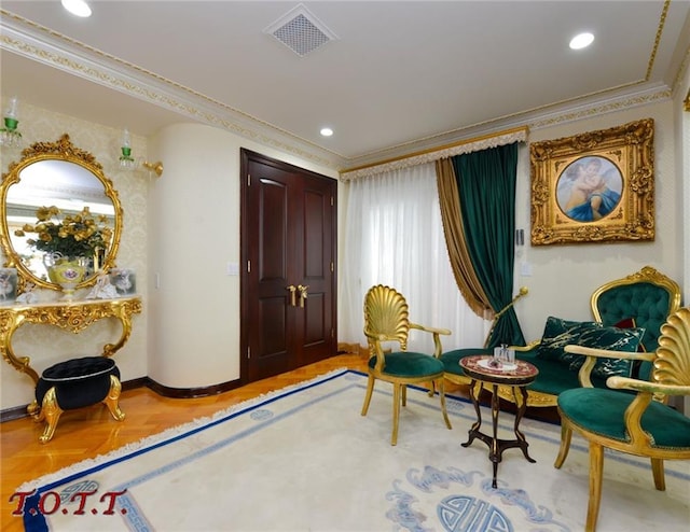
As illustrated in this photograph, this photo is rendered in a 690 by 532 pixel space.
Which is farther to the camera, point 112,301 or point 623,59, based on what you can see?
point 112,301

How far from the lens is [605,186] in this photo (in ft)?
9.57

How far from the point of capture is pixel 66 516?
1.58 meters

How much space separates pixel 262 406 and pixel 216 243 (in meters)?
1.63

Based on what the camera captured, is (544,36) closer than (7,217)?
Yes

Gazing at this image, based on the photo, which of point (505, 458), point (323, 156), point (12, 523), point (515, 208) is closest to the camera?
point (12, 523)

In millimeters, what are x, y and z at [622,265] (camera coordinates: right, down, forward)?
(2438, -5, 2846)

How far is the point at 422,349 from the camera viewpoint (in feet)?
13.2

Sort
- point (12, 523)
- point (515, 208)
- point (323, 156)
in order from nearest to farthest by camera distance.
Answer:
point (12, 523) → point (515, 208) → point (323, 156)

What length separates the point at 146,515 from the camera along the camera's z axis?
1.58 meters

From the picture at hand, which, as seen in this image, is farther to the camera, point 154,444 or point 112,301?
point 112,301

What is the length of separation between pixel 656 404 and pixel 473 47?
96.8 inches

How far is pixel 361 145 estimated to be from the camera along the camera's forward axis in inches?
161

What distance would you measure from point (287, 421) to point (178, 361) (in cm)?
132

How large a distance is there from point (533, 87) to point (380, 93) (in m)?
1.29

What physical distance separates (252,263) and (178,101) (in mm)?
1662

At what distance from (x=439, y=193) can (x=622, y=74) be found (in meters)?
1.81

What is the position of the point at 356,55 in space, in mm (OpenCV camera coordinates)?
(81, -1517, 2332)

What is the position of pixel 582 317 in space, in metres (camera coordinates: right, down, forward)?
(2.19, 0.47, 2.99)

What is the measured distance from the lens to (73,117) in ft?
9.74

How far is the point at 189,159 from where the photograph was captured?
3.16 m

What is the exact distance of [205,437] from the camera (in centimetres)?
232

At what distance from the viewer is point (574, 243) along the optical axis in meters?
3.06
